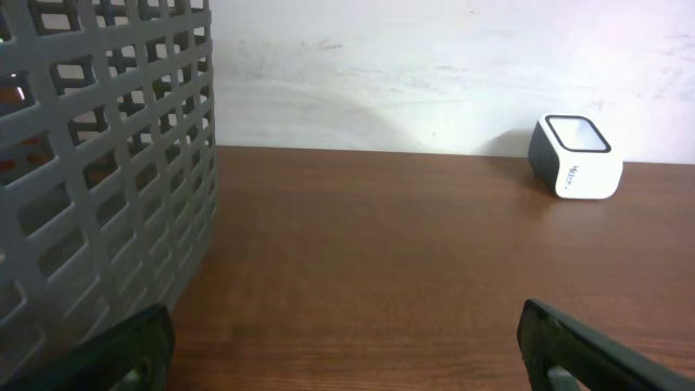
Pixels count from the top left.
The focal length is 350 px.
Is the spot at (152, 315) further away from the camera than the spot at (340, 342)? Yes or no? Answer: No.
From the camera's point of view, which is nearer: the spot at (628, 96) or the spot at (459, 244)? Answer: That would be the spot at (459, 244).
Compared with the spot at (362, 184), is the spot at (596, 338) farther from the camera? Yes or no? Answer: No.
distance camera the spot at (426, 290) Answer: 34 centimetres, roughly.
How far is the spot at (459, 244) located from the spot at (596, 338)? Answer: Roughly 34 centimetres in a straight line.
